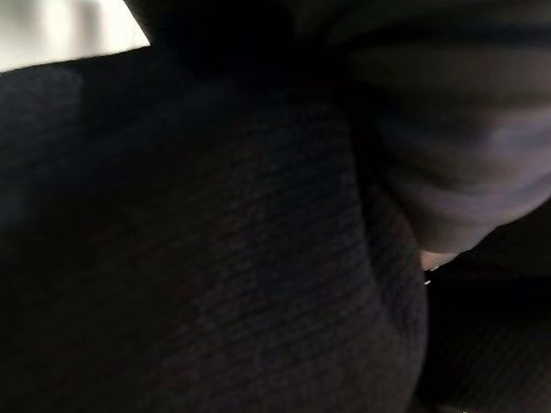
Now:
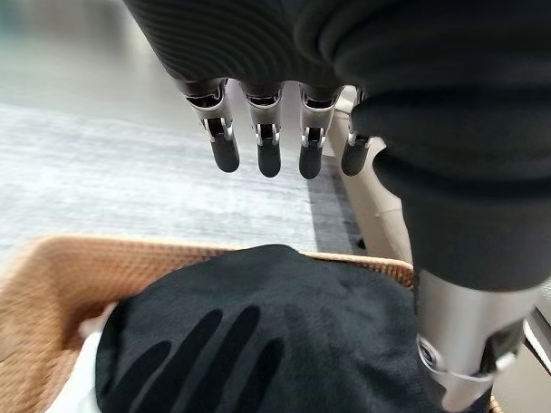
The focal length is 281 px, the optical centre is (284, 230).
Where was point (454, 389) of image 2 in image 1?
moved
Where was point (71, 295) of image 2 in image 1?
out of view
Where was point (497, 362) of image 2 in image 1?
moved
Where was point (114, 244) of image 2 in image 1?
out of view
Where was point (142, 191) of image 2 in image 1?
hidden
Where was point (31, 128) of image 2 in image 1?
out of view
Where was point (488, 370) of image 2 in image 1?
on the gripper
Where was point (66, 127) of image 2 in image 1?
out of view
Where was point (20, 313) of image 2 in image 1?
out of view
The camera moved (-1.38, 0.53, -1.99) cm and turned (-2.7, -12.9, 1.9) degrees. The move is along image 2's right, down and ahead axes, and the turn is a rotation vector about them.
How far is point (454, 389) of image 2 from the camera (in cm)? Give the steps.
Same point in image 1: it moved, so can't triangulate
Depth by eye ≈ 7.7 cm
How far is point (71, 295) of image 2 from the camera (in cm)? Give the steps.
Same point in image 1: out of view, so can't triangulate
Depth by eye ≈ 27.1 cm
